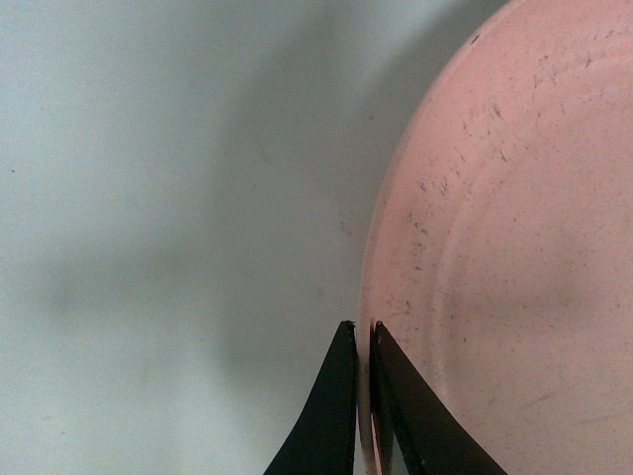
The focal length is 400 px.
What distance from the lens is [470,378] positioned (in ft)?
0.394

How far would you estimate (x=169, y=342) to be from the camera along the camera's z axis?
0.426ft

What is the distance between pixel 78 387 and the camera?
0.127 metres

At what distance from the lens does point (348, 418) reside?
69mm

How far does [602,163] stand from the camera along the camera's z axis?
0.411 feet

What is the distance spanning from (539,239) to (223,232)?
0.334ft

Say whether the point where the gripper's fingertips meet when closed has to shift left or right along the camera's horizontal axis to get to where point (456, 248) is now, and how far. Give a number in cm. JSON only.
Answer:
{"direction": "right", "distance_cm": 3.4}

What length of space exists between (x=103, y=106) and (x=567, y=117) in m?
0.152

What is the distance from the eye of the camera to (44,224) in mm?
128

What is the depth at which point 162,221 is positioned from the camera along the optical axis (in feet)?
0.428

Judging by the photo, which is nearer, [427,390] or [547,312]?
[427,390]

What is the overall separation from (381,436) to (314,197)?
7.8 centimetres

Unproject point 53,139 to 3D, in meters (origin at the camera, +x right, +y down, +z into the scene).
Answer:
(-0.086, -0.034, 0.128)

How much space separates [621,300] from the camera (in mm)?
123

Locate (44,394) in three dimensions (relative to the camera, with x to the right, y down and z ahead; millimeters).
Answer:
(-88, 49, 127)

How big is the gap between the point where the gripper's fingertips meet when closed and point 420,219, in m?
0.040

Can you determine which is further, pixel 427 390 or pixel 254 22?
pixel 254 22

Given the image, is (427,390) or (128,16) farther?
(128,16)

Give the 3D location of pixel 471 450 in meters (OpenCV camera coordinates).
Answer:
(0.025, 0.033, 0.062)

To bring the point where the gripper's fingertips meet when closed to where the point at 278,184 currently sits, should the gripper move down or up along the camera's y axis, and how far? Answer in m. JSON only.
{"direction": "up", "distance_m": 0.041}

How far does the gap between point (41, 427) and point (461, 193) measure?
0.154 m

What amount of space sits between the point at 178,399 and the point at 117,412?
2.0 centimetres

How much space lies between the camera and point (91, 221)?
129mm

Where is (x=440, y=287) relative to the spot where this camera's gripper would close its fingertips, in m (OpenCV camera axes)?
(0.029, -0.008, 0.019)

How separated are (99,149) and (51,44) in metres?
0.038
